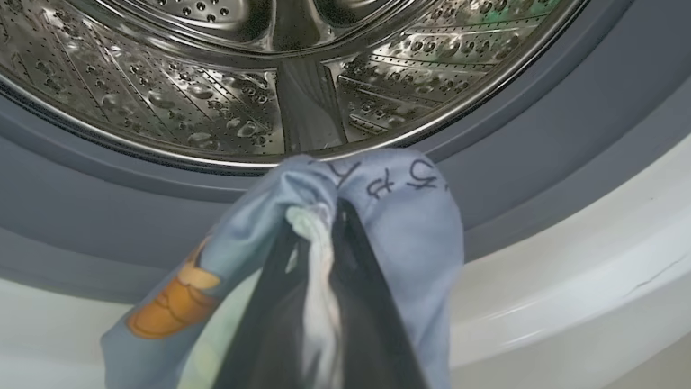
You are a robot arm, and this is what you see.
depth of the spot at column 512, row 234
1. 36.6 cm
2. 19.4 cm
2
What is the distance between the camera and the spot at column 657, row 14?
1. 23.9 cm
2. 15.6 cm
2
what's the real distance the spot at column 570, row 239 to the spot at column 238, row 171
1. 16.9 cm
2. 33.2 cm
1
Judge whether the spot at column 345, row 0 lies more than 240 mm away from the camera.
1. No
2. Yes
2
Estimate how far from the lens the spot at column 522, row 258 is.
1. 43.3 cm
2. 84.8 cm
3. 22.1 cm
3
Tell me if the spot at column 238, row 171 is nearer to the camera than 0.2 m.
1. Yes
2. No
2
